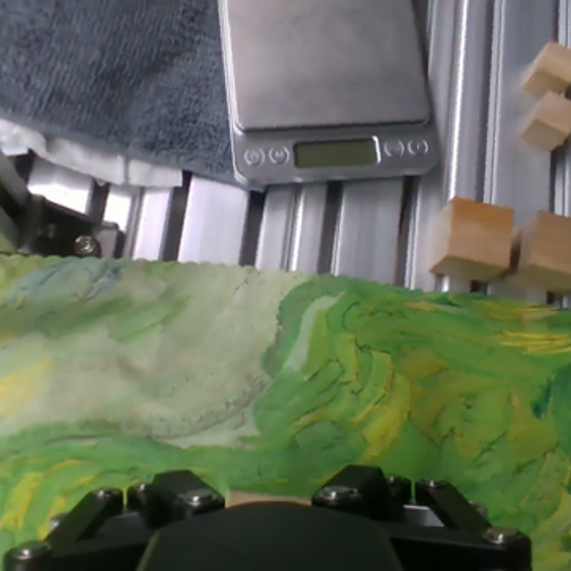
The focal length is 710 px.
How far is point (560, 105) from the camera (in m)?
0.385
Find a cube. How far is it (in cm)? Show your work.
Position in the image: (555, 237)
Opposite edges: (552, 292), (556, 214)
Size in pixels = √((556 − 552)² + (292 − 214)²) = 78 px
True size ≈ 4.0 cm
Distance = focal length × true size ÷ size in pixels = 710 × 4.0 ÷ 78 = 36.4 cm
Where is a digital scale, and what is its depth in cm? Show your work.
Position in the image: (324, 57)
Opposite edges: (226, 93), (426, 81)
Size in pixels = √((426 − 226)² + (93 − 81)²) = 200 px
True size ≈ 10.5 cm
Distance = focal length × true size ÷ size in pixels = 710 × 10.5 ÷ 200 = 37.3 cm
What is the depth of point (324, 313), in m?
0.357
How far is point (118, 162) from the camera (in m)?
0.364
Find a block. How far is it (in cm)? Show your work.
Position in the image: (471, 238)
Opposite edges: (433, 234), (511, 245)
Size in pixels = √((511 − 433)² + (245 − 234)²) = 79 px
True size ≈ 3.8 cm
Distance = focal length × true size ÷ size in pixels = 710 × 3.8 ÷ 79 = 34.2 cm
